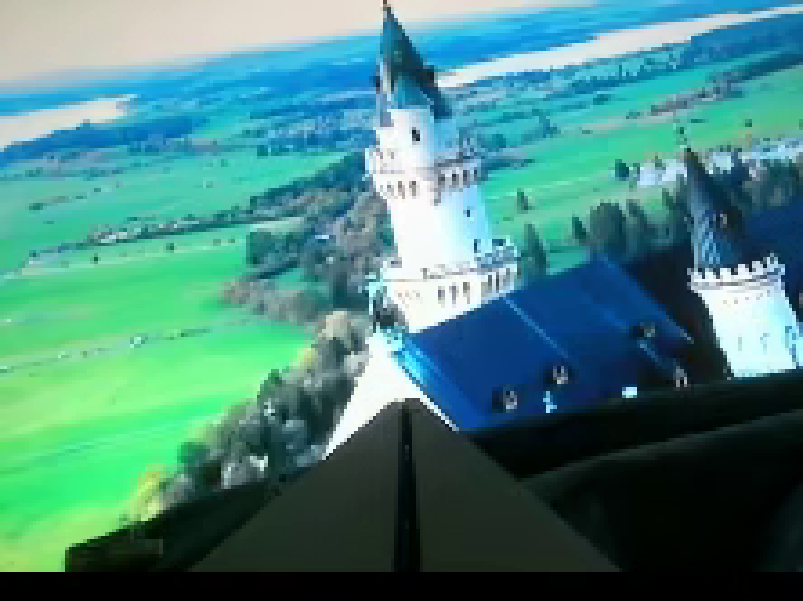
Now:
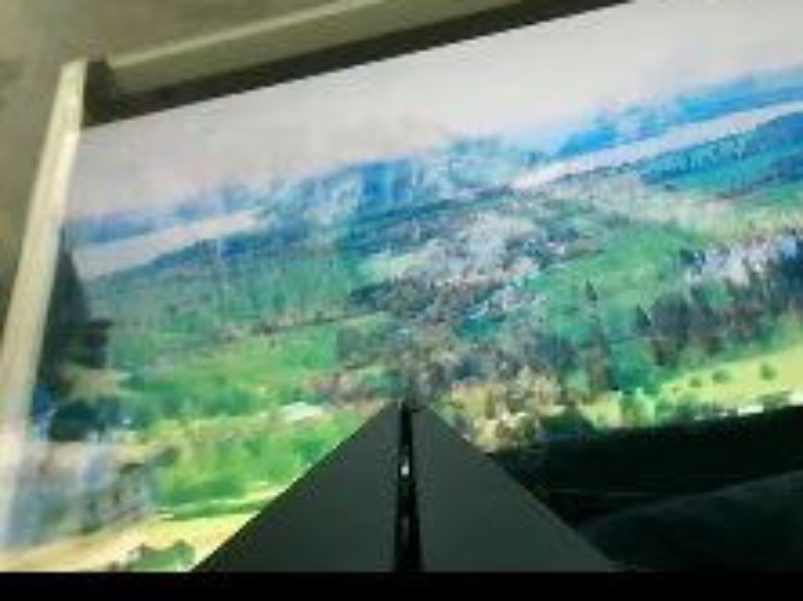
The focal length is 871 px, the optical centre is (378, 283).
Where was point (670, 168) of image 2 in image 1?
[602, 77]
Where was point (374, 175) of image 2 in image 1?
[264, 67]
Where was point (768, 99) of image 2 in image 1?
[703, 9]
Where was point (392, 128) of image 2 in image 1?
[282, 14]
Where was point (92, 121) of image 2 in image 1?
out of view
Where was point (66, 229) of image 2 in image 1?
out of view
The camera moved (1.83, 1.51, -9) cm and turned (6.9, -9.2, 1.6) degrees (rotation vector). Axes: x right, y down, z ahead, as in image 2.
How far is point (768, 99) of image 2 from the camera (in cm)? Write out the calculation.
In image 1: (703, 9)
Lens distortion: small
Corrected for the turn = (703, 9) rotated by (-6.9, 9.2, -1.6) degrees = (853, 93)
Disparity in x = 853 - 768 = 85 px
Pixels from centre = 853 - 378 = 475 px
Depth = (focal length · move right - pixels from centre · move ahead) / disparity = (871 · 1.83 - 475 · (-9)) / 85 = (1593.93 - (-4275)) / 85 = 5868.93 / 85 = 69.0 cm
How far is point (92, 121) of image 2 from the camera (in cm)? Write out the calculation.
In image 1: out of view, so can't triangulate
Depth by eye ≈ 93.3 cm
